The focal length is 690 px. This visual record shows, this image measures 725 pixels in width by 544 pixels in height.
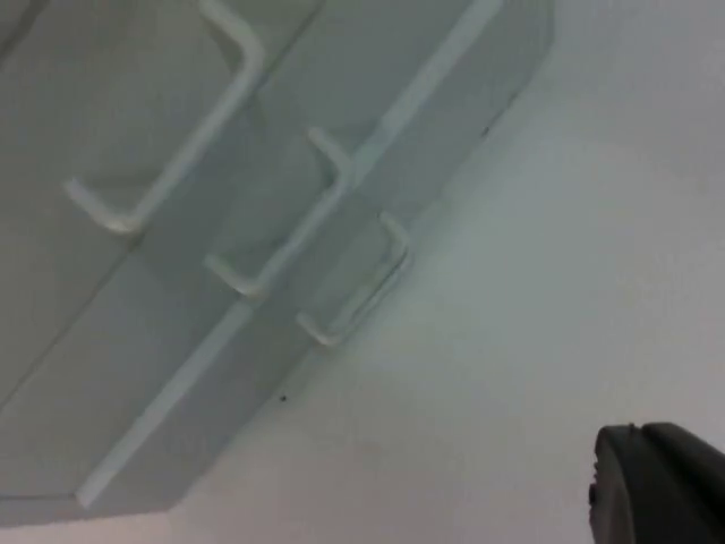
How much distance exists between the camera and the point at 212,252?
0.277m

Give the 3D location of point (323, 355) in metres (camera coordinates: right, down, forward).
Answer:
(-0.025, 0.041, 0.402)

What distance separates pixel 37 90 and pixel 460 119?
22.9 centimetres

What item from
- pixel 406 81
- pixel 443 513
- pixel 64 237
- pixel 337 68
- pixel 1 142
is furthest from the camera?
pixel 443 513

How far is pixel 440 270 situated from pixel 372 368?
68mm

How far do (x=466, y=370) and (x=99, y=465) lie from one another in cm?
18.9

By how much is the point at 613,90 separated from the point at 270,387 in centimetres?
25.1

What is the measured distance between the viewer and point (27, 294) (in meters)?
0.221

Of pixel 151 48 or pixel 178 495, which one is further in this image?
pixel 178 495

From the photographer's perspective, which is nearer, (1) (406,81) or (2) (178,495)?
(1) (406,81)

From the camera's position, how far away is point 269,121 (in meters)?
0.252

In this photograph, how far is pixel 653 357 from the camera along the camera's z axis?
1.150 ft

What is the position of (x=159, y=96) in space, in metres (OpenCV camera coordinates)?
(-0.061, -0.055, 0.207)

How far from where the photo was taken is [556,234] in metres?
0.376

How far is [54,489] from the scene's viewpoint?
1.013ft

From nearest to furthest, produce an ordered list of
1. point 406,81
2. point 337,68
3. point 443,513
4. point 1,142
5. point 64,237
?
point 1,142 < point 64,237 < point 337,68 < point 406,81 < point 443,513

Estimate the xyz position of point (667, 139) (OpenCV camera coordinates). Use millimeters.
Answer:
(158, -76, 368)

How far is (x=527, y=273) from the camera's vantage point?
0.377m

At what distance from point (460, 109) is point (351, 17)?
11.6cm

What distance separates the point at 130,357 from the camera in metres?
0.284

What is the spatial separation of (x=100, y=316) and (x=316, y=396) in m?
0.168

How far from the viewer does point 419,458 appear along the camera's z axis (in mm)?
374
